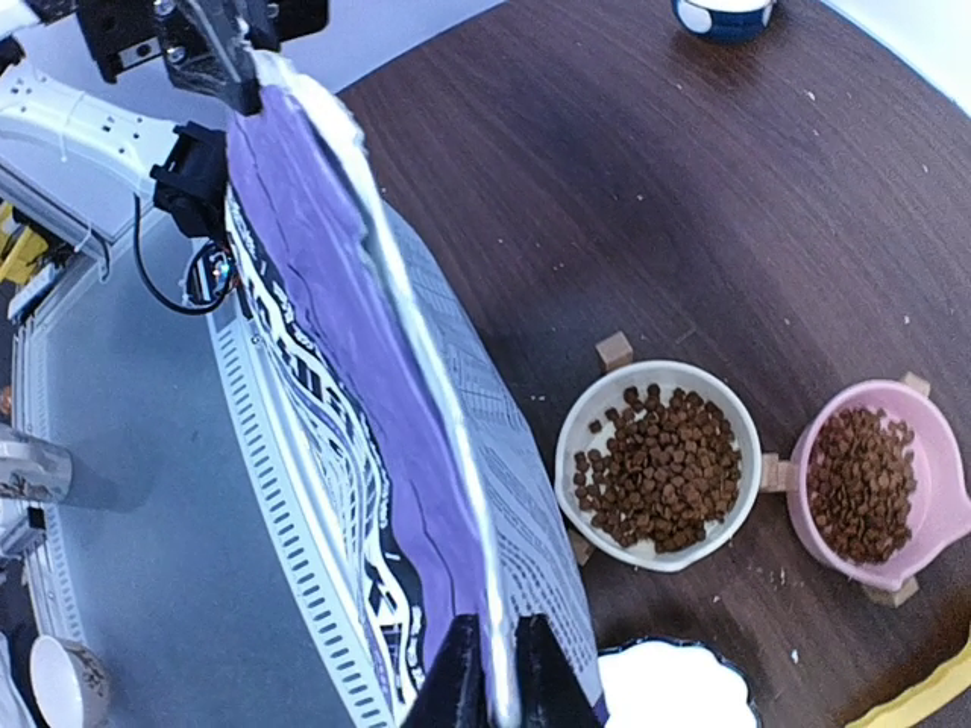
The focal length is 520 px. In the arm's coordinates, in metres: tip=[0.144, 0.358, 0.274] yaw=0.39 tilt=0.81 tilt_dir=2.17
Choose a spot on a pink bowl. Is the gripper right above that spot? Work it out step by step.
Pink bowl: at (905, 405)
Going straight down, the gripper lands at: (501, 636)
Offset right in the image ≈ 0.233 m
Offset up in the image ≈ 0.085 m
Image right, in the arm's axes = (cos(yaw), sin(yaw)) = (cos(0.39), sin(0.39)) = (0.925, 0.380)
Image up, in the arm's axes = (-sin(yaw), cos(yaw)) = (-0.380, 0.925)
Move = offset right × image right + offset up × image up = 0.233 × (0.925, 0.380) + 0.085 × (-0.380, 0.925) = (0.183, 0.167) m
New position = tip + move = (0.144, 0.358) + (0.183, 0.167) = (0.327, 0.525) m
Length of the move = √(0.183² + 0.167²) = 0.248 m
Lined up (within 0.02 m)? 0.248 ≥ 0.02, so no
